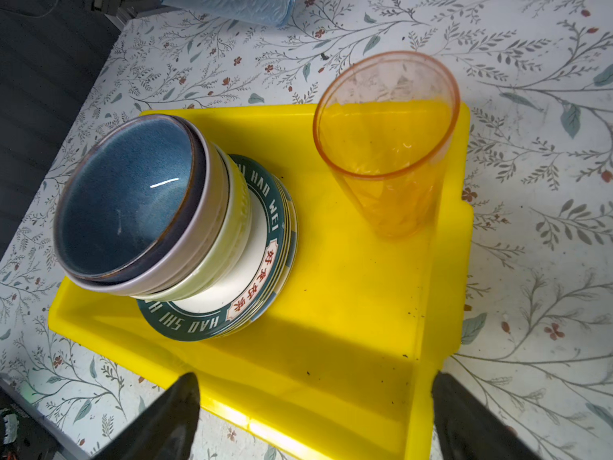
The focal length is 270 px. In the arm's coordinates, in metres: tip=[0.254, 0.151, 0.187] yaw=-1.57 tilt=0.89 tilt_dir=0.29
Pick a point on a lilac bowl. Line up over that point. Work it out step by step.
Lilac bowl: at (215, 209)
Where the gripper would land: (376, 364)
Gap right in the image ≈ -0.102 m
Gap up in the image ≈ 0.108 m
Image right, in the arm's axes = (cos(yaw), sin(yaw)) = (cos(-1.57), sin(-1.57)) = (0.001, -1.000)
Image up, in the arm's axes = (-sin(yaw), cos(yaw)) = (1.000, 0.001)
Move = gap right × image right + gap up × image up = -0.102 × (0.001, -1.000) + 0.108 × (1.000, 0.001) = (0.108, 0.102) m
New position = tip + move = (0.254, 0.151) + (0.108, 0.102) = (0.362, 0.253) m
Distance to move = √(0.108² + 0.102²) = 0.149 m
Lined up already (within 0.02 m)? 0.149 ≥ 0.02, so no
